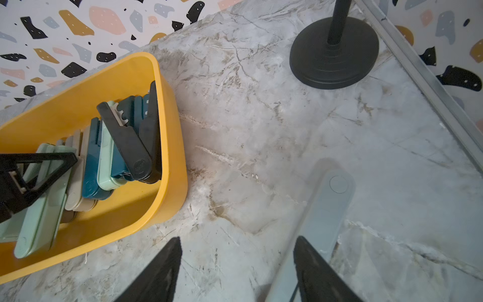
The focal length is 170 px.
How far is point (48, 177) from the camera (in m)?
0.217
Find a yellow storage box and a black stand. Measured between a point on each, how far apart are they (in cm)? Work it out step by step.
Yellow storage box: at (172, 182), depth ≈ 18.1 cm
Black stand: at (334, 52), depth ≈ 23.0 cm
Offset in the image plane ≈ 25.5 cm
Depth offset = 23.0 − 18.1 = 4.9 cm
Distance = √(offset in the image plane² + depth offset²) = √(25.5² + 4.9²) = 26.0 cm
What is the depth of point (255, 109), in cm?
25.7
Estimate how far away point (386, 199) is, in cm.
17.8
